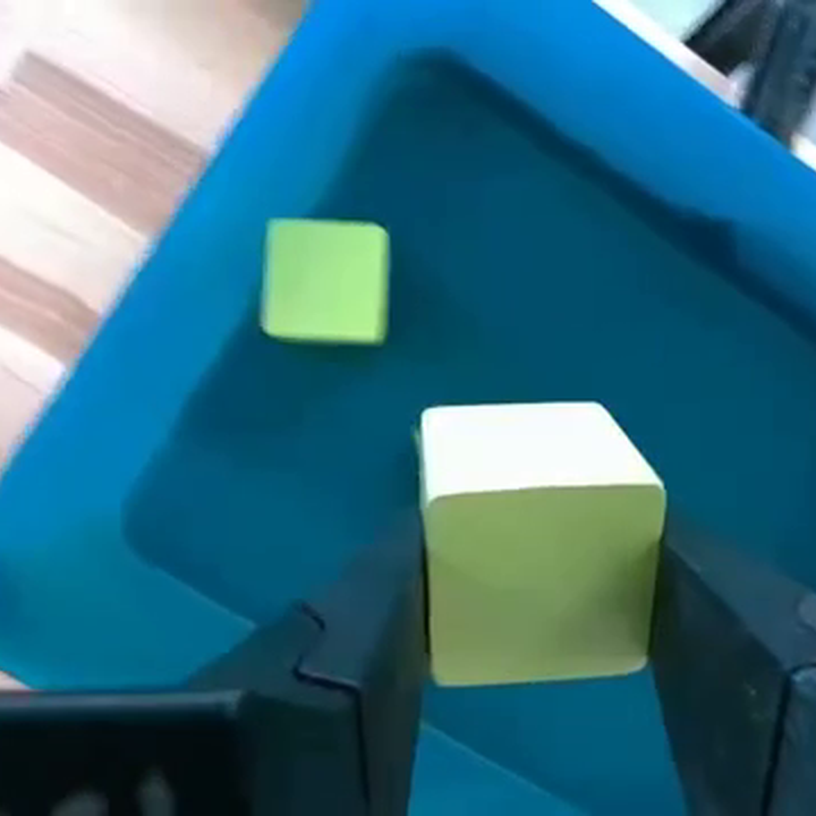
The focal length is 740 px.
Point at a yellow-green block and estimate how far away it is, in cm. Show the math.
Location: (545, 502)
Edge pixels: (426, 547), (659, 538)
Size in pixels = √((659 - 426)² + (547 - 538)²) = 233 px
Real size ≈ 2.9 cm
Distance from the camera = focal length × real size / size in pixels = 740 × 2.9 / 233 = 9.2 cm
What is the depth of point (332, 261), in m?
0.185
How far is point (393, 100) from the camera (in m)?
0.215
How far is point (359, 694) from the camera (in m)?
0.063
